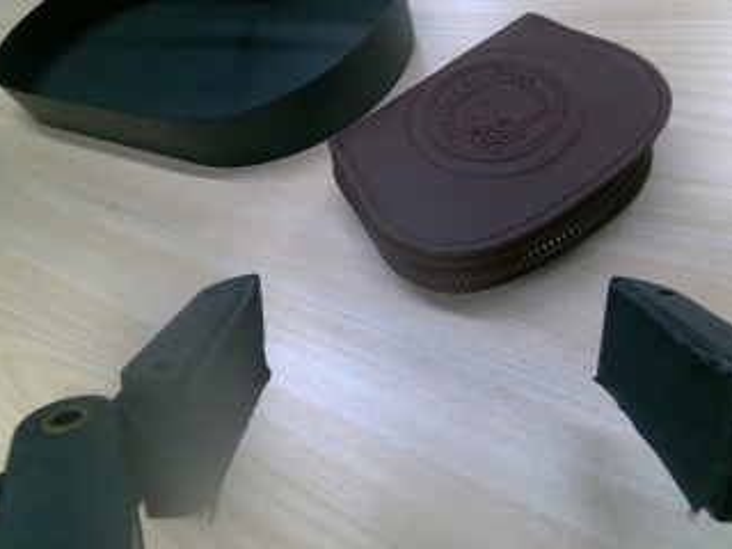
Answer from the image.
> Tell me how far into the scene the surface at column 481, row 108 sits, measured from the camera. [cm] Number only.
17.2
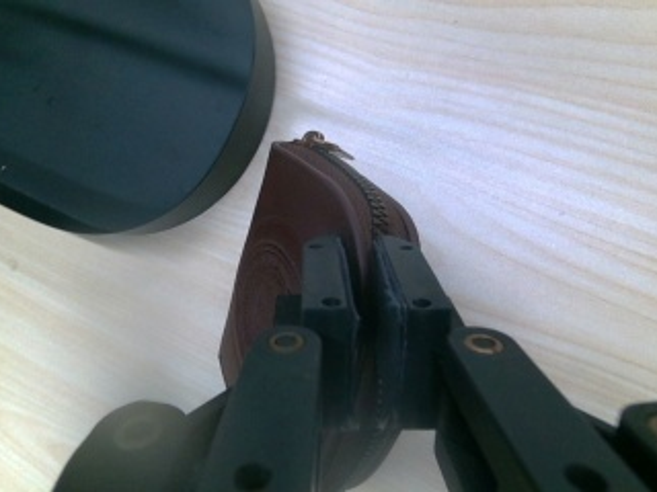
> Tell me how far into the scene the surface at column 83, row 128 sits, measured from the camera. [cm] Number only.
22.5
